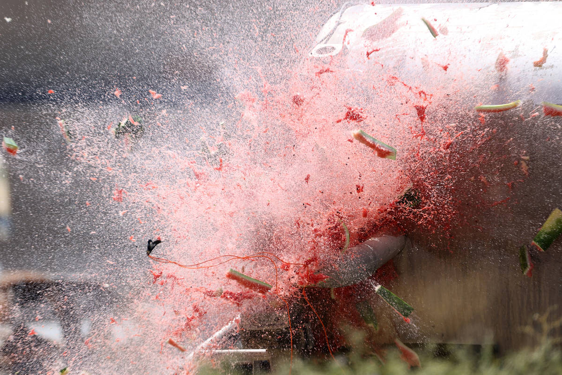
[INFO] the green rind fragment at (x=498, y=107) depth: 0.622 m
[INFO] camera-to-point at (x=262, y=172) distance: 0.656 m
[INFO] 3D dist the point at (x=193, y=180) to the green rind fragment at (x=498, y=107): 0.665 m
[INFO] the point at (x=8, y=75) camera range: 0.681 m
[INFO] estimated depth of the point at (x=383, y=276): 0.653 m
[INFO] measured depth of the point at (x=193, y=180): 0.665 m
